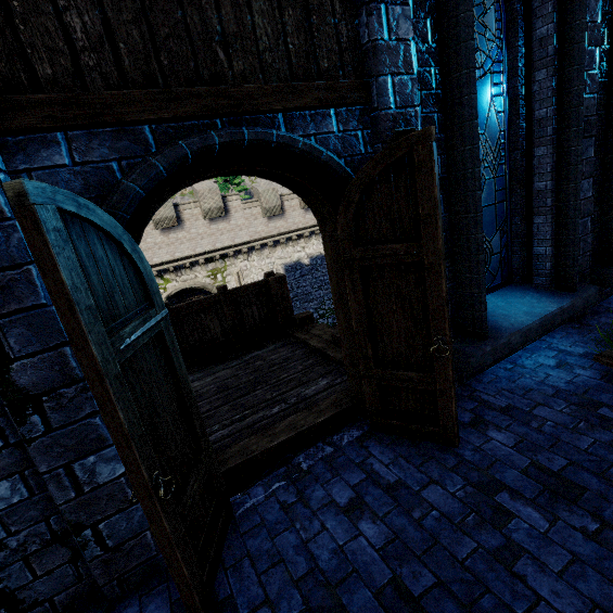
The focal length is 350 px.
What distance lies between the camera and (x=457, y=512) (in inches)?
100

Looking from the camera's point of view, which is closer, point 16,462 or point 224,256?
point 16,462

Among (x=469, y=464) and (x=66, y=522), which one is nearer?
(x=66, y=522)

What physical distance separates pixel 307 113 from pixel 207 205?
20.5 m

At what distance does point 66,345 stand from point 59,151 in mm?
1126

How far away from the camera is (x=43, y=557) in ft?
7.37

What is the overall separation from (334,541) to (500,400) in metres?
2.25

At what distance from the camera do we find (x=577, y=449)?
2853 millimetres

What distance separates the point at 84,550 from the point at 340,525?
5.76 ft

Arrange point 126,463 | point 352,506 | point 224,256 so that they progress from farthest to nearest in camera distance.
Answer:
point 224,256 → point 352,506 → point 126,463

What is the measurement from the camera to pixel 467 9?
2.78m

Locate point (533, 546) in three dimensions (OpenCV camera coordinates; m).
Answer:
(1.46, 1.54, 2.22)

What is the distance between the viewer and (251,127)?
2406 millimetres

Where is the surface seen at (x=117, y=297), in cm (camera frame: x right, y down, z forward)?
(-106, -5, 196)

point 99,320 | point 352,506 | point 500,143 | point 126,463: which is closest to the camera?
point 99,320

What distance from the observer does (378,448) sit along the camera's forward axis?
3317mm

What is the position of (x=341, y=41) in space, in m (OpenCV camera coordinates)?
(0.27, -2.05, 2.69)

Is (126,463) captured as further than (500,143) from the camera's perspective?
No

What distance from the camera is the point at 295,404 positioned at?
4315 millimetres

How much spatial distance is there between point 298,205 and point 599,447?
24.1 m

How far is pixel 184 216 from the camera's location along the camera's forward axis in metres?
21.6

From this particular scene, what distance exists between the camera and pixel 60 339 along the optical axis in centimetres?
203

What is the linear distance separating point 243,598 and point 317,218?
9.76 ft
